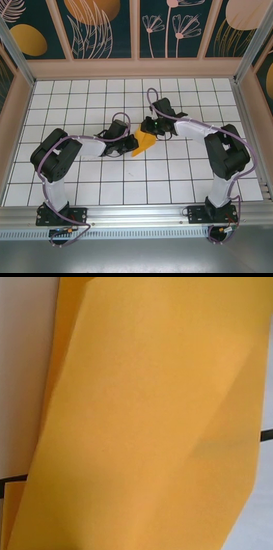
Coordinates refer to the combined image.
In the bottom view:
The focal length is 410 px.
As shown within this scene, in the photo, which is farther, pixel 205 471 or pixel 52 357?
pixel 205 471

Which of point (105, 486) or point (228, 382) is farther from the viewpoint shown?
point (228, 382)

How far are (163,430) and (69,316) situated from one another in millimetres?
41

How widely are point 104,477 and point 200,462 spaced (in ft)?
0.142

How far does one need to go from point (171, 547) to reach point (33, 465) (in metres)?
0.057

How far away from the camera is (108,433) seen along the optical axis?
9.6 cm

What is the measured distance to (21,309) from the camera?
81 millimetres

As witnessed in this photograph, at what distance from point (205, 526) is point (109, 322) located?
0.075 meters

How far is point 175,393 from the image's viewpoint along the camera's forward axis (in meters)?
0.115

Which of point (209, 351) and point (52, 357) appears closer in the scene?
point (52, 357)

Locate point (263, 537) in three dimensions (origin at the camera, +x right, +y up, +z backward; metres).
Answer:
(0.049, -0.048, -0.167)

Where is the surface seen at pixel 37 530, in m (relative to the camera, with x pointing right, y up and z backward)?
(-0.021, -0.025, -0.085)

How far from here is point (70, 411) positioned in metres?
0.089

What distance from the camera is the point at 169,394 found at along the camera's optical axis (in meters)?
0.113

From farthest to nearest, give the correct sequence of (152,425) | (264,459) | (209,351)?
(264,459) > (209,351) > (152,425)

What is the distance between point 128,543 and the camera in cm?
10.6

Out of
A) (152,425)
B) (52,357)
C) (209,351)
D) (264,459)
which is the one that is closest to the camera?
(52,357)

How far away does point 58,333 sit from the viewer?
8.8 centimetres

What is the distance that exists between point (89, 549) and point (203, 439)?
53 mm

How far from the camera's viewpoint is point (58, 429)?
0.087m

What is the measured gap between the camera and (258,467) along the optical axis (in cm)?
16.1

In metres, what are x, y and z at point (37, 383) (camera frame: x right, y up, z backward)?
(-0.021, 0.006, -0.084)
